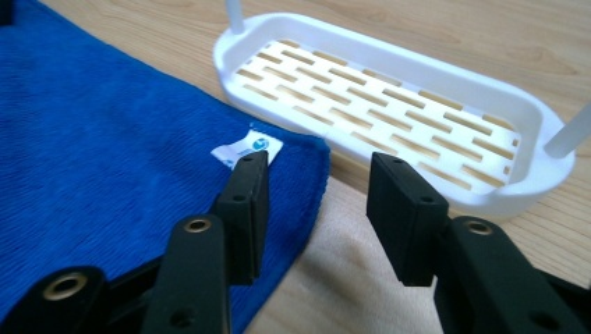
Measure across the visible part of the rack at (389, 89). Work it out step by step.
Actual size ≈ 15.8 cm
Opposite edges: (213, 55), (567, 175)
Size in the image = √((567 - 213)² + (175 - 55)²) = 374 px
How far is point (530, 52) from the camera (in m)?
0.19
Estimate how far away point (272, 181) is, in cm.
13.5
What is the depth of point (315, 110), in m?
0.15
